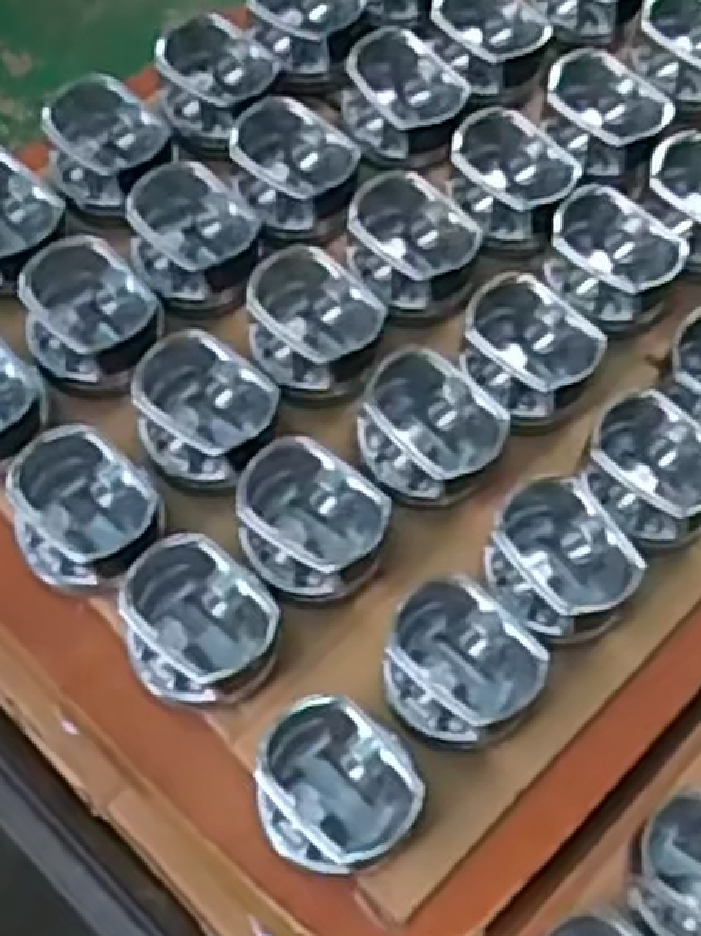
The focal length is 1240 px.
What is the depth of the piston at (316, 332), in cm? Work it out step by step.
Edges: (314, 245), (314, 400)
True size ~ 8.6 cm
Size in pixels = 400 - 245 = 155 px
Depth = focal length * true size / size in pixels = 1240 * 8.6 / 155 = 68.8 cm
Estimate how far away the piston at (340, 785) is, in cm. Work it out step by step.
Edges: (340, 696), (340, 875)
True size ~ 8.3 cm
Size in pixels = 875 - 696 = 179 px
Depth = focal length * true size / size in pixels = 1240 * 8.3 / 179 = 57.5 cm
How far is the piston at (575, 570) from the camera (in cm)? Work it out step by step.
Edges: (507, 498), (612, 627)
True size ~ 8.6 cm
Size in pixels = sqrt((612 - 507)**2 + (627 - 498)**2) = 166 px
Depth = focal length * true size / size in pixels = 1240 * 8.6 / 166 = 64.2 cm
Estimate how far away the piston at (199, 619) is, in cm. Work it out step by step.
Edges: (199, 534), (199, 707)
True size ~ 8.4 cm
Size in pixels = 707 - 534 = 173 px
Depth = focal length * true size / size in pixels = 1240 * 8.4 / 173 = 60.2 cm
